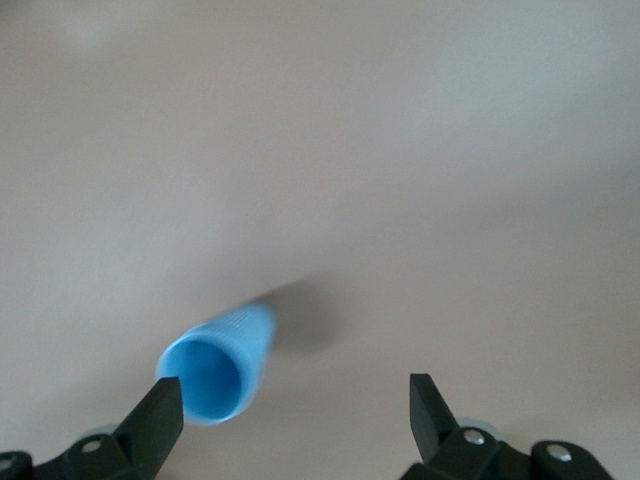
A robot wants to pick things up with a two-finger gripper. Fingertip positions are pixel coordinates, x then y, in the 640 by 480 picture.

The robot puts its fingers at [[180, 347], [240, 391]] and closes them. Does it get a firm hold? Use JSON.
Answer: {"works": false, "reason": "too_narrow"}

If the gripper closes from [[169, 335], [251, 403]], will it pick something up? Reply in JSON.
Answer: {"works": true}

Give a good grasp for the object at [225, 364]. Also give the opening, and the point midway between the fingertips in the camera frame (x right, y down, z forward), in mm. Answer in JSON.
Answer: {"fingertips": [[173, 330], [258, 396]], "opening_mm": 90, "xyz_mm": [-89, 102, 322]}

